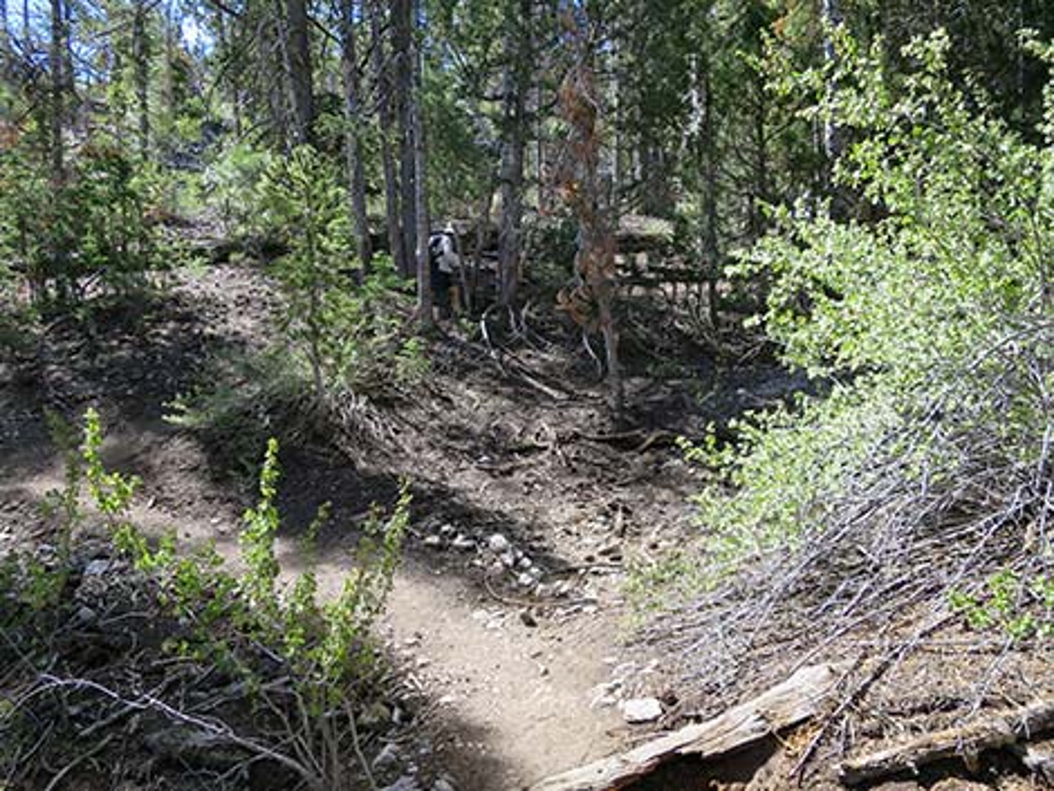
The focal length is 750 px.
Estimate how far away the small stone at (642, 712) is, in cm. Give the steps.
Endpoints: (621, 713), (662, 706)
Real span ≈ 15.6 cm
Span in pixels = √((662 - 621)² + (713 - 706)²) = 42 px
Distance from the camera = focal length × real span / span in pixels = 750 × 15.6 / 42 = 278.6 cm
